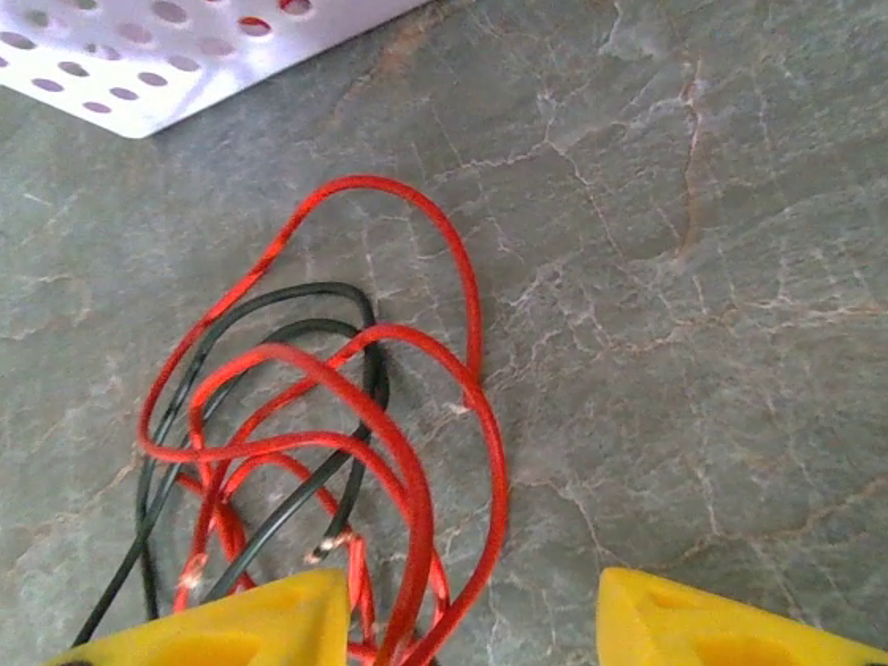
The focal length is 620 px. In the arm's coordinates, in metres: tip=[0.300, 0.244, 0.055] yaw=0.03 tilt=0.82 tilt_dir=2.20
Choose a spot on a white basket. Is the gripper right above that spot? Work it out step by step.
White basket: pixel (129, 61)
Going straight down, the gripper lands at: (573, 570)
Offset right in the picture ≈ -0.116 m
Offset up in the picture ≈ 0.139 m
Picture right, in the arm's axes = (cos(yaw), sin(yaw)) = (cos(0.03), sin(0.03)) = (1.000, 0.030)
Picture up, in the arm's axes = (-sin(yaw), cos(yaw)) = (-0.030, 1.000)
Move = offset right * picture right + offset up * picture up = -0.116 * (1.000, 0.030) + 0.139 * (-0.030, 1.000) = (-0.120, 0.136) m
New position = tip + move = (0.300, 0.244) + (-0.120, 0.136) = (0.180, 0.380) m
Length of the move = sqrt((-0.120)^2 + 0.136^2) = 0.181 m
Lined up (within 0.02 m)? 0.181 >= 0.02, so no
